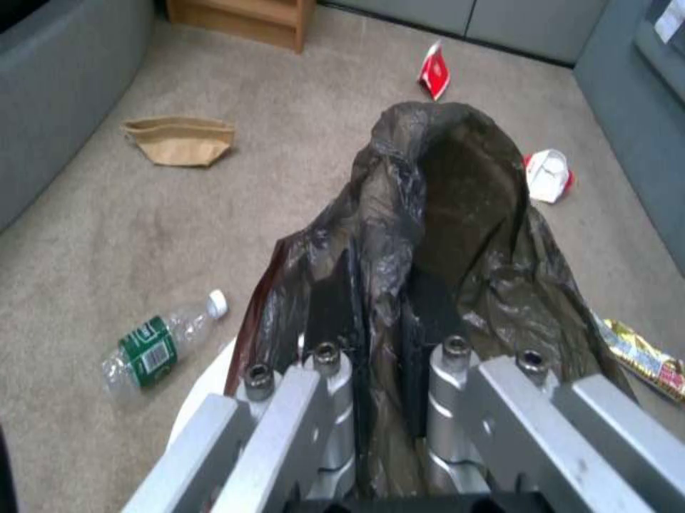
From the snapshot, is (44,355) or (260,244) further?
(260,244)

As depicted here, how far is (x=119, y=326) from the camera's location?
1.790 feet

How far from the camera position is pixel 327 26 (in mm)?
1192

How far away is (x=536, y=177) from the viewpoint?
84.4 centimetres

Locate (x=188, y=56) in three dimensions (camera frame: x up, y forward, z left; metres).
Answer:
(0.422, 0.957, 0.422)

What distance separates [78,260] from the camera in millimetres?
589

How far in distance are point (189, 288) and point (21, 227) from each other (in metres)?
0.299

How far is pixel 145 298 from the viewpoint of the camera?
0.576m

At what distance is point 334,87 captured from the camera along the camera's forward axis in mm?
999

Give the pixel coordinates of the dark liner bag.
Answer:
(457, 235)

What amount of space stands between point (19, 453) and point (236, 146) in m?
0.548

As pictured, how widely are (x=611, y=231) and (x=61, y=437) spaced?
1.125 m

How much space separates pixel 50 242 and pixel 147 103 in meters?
0.345

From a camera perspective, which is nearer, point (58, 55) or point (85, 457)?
point (85, 457)

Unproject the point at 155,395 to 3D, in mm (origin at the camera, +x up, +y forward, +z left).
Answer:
(-146, 503, 269)

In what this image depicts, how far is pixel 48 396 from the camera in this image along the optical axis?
0.480 meters

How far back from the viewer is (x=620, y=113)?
1.021 metres

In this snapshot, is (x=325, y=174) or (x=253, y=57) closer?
(x=325, y=174)

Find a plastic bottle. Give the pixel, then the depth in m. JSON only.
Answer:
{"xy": [160, 342], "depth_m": 0.481}
